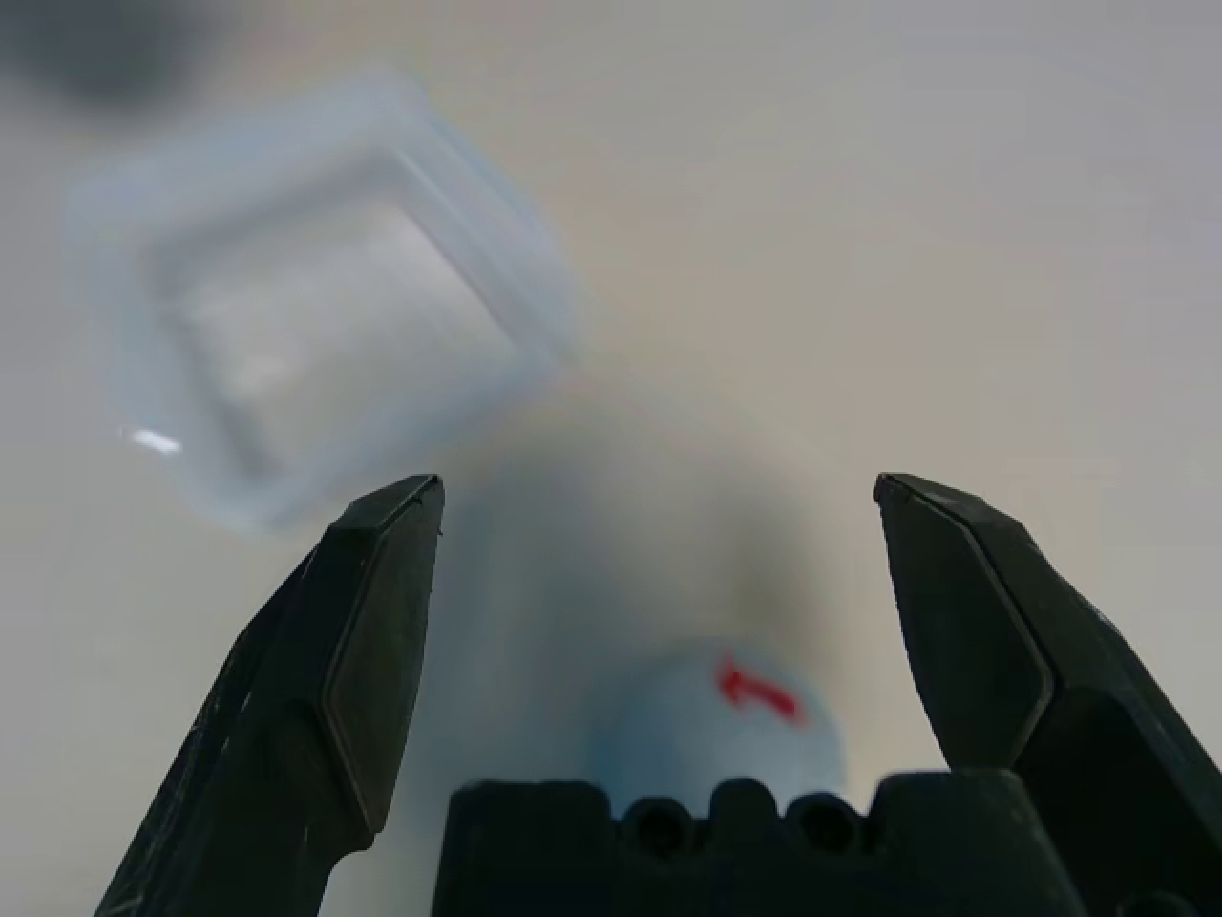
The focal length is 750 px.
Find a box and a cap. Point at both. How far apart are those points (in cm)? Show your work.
Box: at (314, 287), depth ≈ 26.1 cm
Cap: at (711, 738), depth ≈ 18.0 cm
Offset across the image ≈ 17.8 cm
Depth offset = 26.1 - 18.0 = 8.1 cm
Total distance = sqrt(offset across the image^2 + depth offset^2) = sqrt(17.8^2 + 8.1^2) = 19.6 cm
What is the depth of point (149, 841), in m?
0.063
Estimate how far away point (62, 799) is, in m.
0.176
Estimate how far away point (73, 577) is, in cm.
20.5
